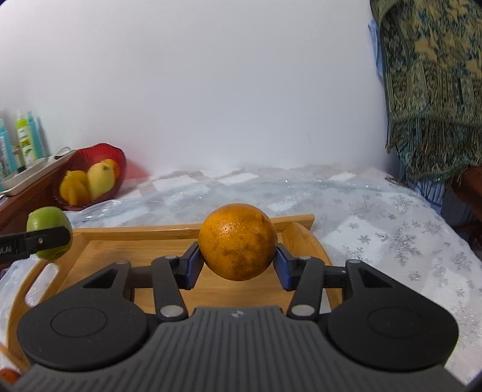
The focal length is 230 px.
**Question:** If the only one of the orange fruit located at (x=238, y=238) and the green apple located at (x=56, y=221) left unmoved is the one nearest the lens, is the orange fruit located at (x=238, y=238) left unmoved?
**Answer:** Yes

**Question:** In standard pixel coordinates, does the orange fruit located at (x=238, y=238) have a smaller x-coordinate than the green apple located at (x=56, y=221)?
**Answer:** No

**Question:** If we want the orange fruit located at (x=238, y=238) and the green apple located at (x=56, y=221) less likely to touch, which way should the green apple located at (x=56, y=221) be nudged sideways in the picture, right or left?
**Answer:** Left

